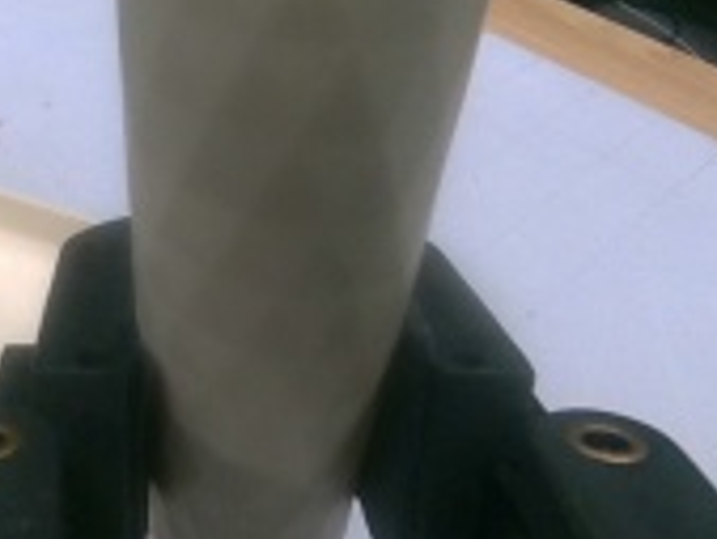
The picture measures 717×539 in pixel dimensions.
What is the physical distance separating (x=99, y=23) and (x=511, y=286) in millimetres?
229

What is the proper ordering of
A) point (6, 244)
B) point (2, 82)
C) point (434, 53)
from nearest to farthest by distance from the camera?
point (434, 53) → point (6, 244) → point (2, 82)

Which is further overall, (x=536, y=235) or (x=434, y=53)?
(x=536, y=235)

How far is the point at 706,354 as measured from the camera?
331mm

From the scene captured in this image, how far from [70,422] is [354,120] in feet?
0.113

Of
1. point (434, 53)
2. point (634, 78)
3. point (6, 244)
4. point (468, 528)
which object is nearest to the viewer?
point (434, 53)

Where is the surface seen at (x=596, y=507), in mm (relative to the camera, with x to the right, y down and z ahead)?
(16, 17, 69)

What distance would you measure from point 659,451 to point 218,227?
38 millimetres

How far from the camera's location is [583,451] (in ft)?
0.248

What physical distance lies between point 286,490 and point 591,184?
1.063 ft

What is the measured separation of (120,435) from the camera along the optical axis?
7.5 centimetres

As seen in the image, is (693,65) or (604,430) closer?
(604,430)

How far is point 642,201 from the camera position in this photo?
15.30 inches

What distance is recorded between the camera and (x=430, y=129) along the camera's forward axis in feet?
0.223

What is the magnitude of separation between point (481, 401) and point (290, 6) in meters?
0.038

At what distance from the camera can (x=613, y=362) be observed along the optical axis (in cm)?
32.1

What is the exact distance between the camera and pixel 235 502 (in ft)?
0.286

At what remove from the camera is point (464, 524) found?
83 millimetres

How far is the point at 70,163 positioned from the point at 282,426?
29.1 cm

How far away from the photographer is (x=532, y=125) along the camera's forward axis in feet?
1.369

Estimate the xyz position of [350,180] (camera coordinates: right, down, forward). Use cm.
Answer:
(-0.1, -0.6, 6.6)

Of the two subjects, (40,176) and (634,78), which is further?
(634,78)

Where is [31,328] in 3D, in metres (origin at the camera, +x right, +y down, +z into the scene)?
(-0.104, 0.019, 0.281)
